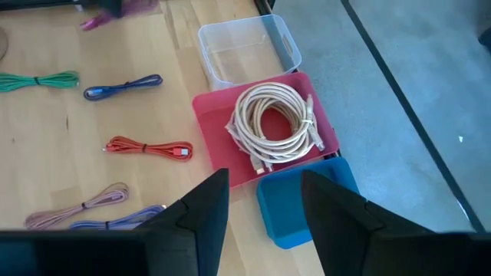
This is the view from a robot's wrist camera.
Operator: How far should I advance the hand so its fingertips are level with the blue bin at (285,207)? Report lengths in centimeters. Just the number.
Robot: 32.1
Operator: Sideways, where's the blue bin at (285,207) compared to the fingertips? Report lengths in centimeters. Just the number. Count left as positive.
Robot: -7.0
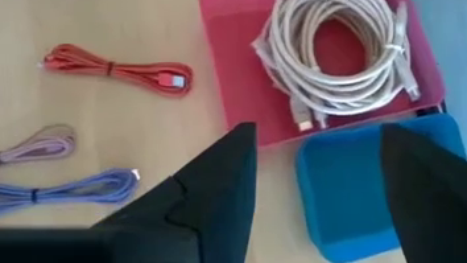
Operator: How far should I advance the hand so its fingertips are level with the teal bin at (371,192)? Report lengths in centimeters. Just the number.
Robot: 32.3
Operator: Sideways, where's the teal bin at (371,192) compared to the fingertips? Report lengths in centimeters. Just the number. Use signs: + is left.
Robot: -9.2
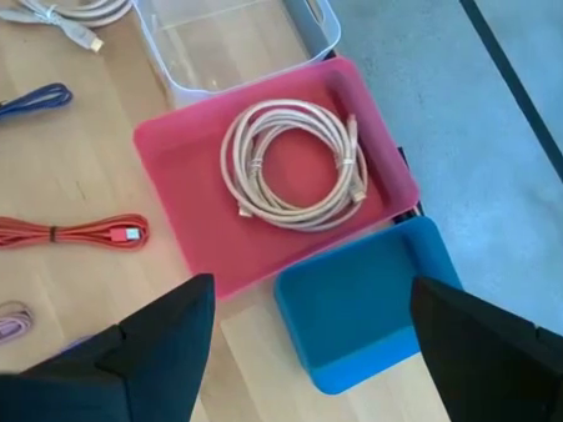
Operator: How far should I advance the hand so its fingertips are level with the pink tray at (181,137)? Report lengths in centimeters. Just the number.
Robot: 34.8
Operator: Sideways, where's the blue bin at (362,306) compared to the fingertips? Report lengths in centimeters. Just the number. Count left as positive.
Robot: -8.4
